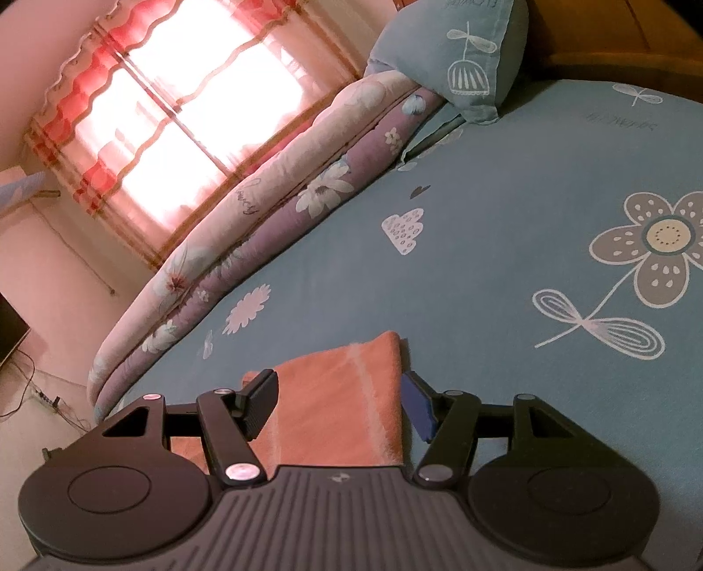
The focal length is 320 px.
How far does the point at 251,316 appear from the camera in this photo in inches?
25.83

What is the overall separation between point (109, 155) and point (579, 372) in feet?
9.198

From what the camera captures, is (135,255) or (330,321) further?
(135,255)

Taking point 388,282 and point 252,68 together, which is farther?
point 252,68

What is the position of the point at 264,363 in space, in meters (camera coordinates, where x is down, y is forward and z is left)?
(0.092, 0.483, 0.114)

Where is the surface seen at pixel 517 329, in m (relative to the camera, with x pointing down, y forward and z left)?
(0.022, 0.242, -0.147)

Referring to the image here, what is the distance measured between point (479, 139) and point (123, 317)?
121.6 cm

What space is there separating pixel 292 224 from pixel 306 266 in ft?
0.646

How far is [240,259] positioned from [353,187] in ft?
1.149

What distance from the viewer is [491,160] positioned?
0.447m

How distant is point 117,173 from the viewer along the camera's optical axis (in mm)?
1941

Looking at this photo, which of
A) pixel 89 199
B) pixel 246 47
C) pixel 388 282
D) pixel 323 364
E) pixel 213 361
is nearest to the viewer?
pixel 323 364

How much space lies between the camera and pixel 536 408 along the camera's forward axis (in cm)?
7.6

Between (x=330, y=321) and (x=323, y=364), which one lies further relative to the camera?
(x=330, y=321)

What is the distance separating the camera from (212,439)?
0.225ft

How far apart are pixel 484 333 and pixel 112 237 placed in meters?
2.823

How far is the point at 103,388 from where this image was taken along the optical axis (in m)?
1.078

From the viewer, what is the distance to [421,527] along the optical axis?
0.040m

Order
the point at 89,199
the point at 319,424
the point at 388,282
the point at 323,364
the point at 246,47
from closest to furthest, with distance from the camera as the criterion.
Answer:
the point at 319,424 < the point at 323,364 < the point at 388,282 < the point at 246,47 < the point at 89,199

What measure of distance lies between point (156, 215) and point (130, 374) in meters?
1.606

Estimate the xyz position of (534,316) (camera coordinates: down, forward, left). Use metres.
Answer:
(0.012, 0.237, -0.161)

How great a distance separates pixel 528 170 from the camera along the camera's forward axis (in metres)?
0.367

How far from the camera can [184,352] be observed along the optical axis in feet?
2.725
